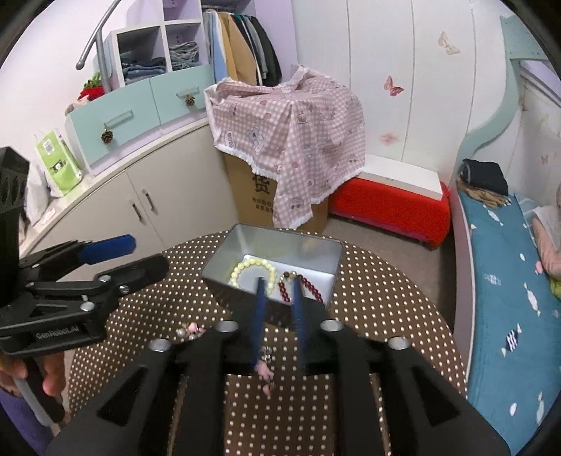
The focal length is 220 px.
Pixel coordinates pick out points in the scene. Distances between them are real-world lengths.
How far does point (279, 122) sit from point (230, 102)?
0.298 metres

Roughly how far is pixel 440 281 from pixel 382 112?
1.084 metres

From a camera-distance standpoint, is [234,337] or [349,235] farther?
[349,235]

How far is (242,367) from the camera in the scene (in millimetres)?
66

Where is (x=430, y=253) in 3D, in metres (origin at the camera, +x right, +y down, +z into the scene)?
(0.979, 0.124, 1.123)

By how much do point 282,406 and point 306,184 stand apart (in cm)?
77.5

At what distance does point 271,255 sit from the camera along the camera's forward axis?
0.308 metres

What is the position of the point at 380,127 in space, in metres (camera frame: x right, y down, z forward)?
(0.682, -0.695, 1.167)

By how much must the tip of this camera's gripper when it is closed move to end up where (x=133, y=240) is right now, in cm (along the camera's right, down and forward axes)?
(-13.5, -3.1, 4.3)

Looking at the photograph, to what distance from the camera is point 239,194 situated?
46.54 inches

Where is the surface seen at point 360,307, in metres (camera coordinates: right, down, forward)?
(0.107, 0.092, 0.249)

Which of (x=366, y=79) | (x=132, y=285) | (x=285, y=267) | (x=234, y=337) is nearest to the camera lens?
(x=234, y=337)

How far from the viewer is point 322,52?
1.004 metres

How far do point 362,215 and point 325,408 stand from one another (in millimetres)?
1248

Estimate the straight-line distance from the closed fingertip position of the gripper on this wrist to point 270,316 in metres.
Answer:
0.114

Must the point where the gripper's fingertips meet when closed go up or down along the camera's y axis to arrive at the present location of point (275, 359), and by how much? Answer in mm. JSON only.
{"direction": "down", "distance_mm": 103}

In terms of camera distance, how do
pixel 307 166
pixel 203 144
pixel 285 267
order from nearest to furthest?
pixel 285 267 → pixel 307 166 → pixel 203 144

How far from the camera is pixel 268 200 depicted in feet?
3.543

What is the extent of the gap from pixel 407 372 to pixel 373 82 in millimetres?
1470

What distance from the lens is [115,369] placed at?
194mm

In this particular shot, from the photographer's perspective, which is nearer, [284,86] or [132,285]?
[132,285]

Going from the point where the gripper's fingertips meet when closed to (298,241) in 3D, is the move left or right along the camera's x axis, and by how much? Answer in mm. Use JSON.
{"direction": "right", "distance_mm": 27}

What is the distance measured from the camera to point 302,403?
0.566 ft

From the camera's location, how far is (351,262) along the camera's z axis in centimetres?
30.2

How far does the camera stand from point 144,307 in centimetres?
27.3

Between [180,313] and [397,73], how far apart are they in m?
1.489
